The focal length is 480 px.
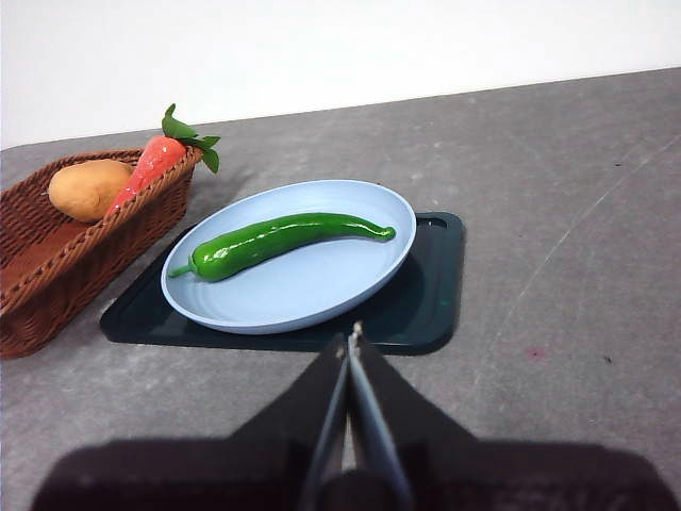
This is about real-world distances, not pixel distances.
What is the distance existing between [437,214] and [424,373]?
0.170 meters

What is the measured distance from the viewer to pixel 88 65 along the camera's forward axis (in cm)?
78.3

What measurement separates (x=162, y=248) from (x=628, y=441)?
40.2 centimetres

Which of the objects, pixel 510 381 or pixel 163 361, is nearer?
pixel 510 381

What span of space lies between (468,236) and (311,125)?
15.31 inches

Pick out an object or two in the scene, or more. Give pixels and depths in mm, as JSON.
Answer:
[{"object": "plate", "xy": [309, 292], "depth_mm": 350}, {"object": "black tray", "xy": [426, 303], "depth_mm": 320}, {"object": "pepper", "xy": [278, 237], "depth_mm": 384}]

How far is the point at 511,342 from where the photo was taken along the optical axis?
28.4cm

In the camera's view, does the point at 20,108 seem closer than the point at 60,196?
No

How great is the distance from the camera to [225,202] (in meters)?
0.527

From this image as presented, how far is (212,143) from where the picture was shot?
1.695 feet

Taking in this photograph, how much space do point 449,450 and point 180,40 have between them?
0.806 m

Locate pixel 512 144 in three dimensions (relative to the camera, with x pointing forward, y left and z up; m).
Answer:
(0.516, -0.175, 0.118)

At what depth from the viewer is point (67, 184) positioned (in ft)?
1.538

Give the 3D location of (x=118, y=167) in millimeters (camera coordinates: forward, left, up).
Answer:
(488, 233, 87)

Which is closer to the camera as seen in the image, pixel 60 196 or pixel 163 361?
pixel 163 361

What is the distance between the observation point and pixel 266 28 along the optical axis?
697 mm

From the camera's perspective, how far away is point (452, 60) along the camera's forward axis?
673 mm

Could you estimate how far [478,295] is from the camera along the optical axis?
0.324 meters
